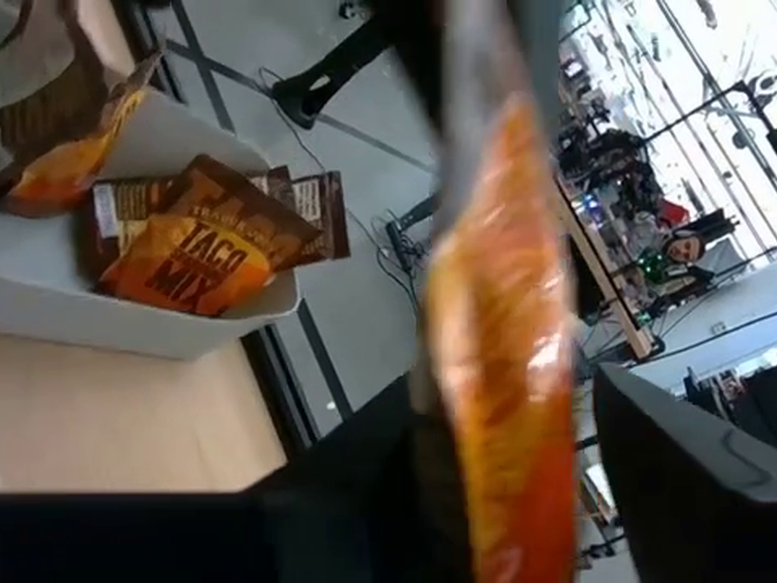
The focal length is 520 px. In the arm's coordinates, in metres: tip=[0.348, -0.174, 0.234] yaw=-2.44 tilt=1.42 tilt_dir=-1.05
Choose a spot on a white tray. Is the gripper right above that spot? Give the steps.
White tray: at (182, 323)
Going straight down, the gripper lands: below the picture
Offset right in the picture ~ -0.026 m
Offset up in the picture ~ 0.149 m
Picture right, in the arm's axes = (cos(yaw), sin(yaw)) = (cos(-2.44), sin(-2.44)) = (-0.764, -0.645)
Picture up, in the arm's axes = (-sin(yaw), cos(yaw)) = (0.645, -0.764)
Move = offset right * picture right + offset up * picture up = -0.026 * (-0.764, -0.645) + 0.149 * (0.645, -0.764) = (0.116, -0.097) m
Goal = tip + move = (0.348, -0.174) + (0.116, -0.097) = (0.464, -0.271) m
Distance to move = sqrt(0.116**2 + (-0.097)**2) = 0.151 m
Lined up (within 0.02 m)? 0.151 >= 0.02, so no
